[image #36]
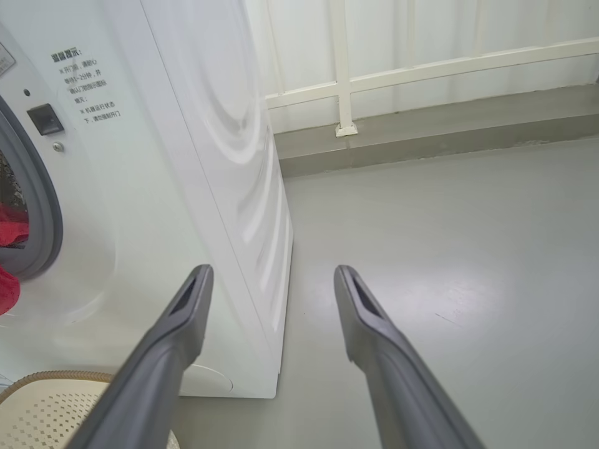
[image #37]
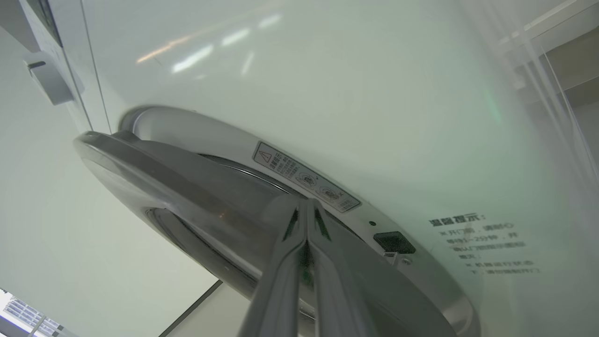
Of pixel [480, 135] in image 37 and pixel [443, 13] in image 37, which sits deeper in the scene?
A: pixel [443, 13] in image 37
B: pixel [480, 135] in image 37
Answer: B
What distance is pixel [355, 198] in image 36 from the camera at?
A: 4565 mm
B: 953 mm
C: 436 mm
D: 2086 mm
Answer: B
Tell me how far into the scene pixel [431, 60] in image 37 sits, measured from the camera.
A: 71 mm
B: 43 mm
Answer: A
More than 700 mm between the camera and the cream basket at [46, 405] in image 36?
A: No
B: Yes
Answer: A
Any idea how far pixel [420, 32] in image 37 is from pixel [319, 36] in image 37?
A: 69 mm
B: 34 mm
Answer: B
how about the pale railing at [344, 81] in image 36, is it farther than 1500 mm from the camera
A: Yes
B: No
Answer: B
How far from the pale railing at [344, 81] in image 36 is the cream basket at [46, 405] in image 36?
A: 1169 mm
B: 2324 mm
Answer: A
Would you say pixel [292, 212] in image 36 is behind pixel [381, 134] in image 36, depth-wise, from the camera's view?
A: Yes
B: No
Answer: B
